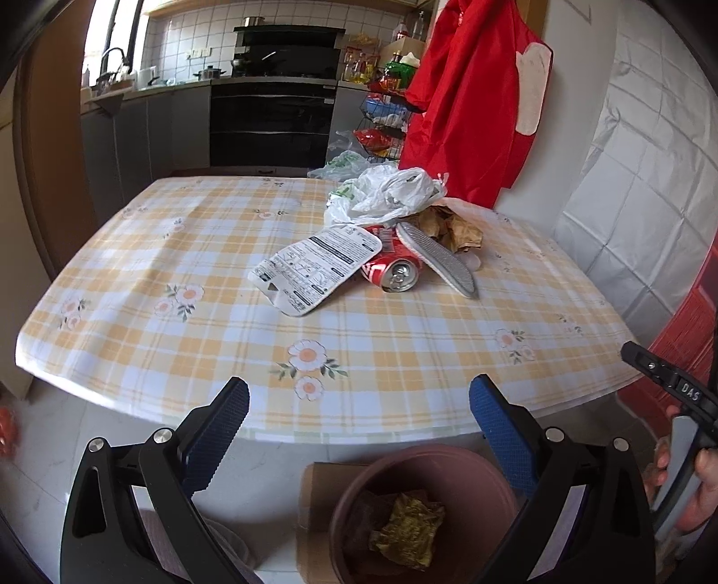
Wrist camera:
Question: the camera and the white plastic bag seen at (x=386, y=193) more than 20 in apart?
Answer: No.

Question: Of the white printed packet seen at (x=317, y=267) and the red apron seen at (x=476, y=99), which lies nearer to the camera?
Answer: The white printed packet.

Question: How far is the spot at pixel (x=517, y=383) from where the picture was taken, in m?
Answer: 0.290 m.

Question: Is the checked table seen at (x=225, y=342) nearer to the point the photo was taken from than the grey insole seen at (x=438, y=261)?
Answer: Yes.

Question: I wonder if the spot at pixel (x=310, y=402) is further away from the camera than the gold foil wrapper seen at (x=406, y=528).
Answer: No.

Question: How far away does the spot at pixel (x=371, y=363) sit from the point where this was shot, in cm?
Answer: 28.3 cm.

